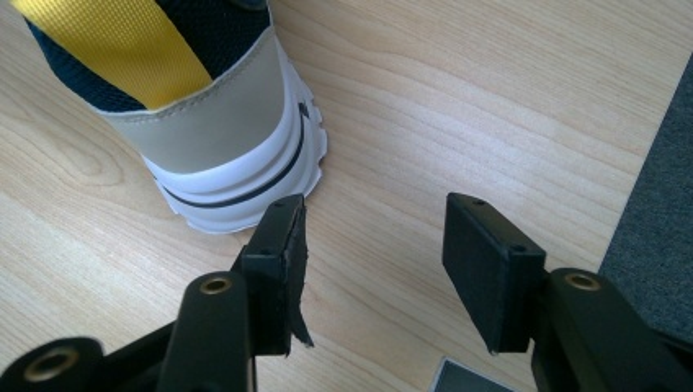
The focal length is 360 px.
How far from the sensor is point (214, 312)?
0.200ft

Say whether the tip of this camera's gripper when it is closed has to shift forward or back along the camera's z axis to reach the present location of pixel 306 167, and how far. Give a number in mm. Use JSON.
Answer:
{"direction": "forward", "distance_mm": 43}

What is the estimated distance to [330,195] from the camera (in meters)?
0.17

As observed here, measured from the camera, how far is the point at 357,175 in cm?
17.5

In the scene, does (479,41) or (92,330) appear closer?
(92,330)

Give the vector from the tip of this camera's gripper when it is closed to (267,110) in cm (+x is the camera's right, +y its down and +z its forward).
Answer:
(-3.7, -3.8, 1.7)

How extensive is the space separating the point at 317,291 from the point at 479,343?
75 mm

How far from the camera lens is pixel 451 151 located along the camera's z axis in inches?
6.90

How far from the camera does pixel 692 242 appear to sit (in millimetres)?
784

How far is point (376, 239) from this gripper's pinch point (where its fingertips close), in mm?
57

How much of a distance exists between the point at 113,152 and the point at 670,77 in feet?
0.94

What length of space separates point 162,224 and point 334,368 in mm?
107

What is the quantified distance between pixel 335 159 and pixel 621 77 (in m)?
0.15

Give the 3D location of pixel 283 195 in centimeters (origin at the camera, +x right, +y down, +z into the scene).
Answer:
(-2.6, 0.0, 15.1)

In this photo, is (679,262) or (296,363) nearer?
(296,363)

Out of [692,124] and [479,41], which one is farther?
[692,124]

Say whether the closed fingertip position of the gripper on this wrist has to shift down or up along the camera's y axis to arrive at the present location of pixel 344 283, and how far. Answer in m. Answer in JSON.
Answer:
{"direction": "down", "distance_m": 0.034}

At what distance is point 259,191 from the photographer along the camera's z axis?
142 millimetres

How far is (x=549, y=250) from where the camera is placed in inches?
6.37

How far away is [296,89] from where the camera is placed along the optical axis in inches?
6.11

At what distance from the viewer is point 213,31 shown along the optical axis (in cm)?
9.6

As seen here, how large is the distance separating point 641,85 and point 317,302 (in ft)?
0.63

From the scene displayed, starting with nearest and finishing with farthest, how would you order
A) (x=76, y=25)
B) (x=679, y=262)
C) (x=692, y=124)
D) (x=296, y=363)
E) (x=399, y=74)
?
1. (x=76, y=25)
2. (x=296, y=363)
3. (x=399, y=74)
4. (x=679, y=262)
5. (x=692, y=124)

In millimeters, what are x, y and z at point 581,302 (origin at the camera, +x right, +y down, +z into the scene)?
(41, 19, 62)

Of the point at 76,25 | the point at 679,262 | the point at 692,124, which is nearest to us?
the point at 76,25

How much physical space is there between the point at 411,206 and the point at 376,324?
2.22 inches

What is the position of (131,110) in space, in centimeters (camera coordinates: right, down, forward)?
(-6.3, -2.5, 10.3)
